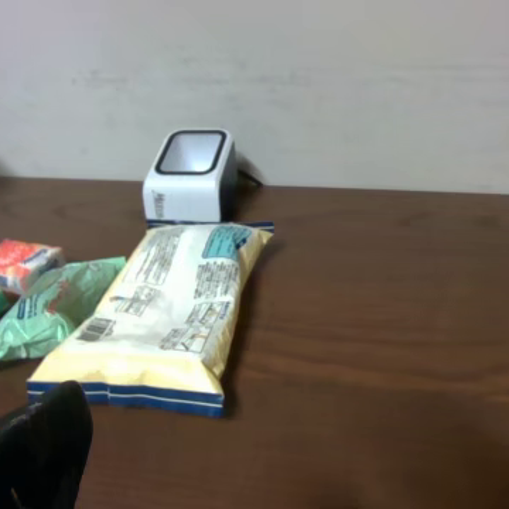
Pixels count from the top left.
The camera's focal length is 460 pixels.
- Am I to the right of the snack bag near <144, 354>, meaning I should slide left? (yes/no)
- yes
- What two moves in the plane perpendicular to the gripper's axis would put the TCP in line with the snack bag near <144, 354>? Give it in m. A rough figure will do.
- 0.11 m left / 0.11 m down
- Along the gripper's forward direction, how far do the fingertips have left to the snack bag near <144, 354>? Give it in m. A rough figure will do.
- roughly 0.17 m
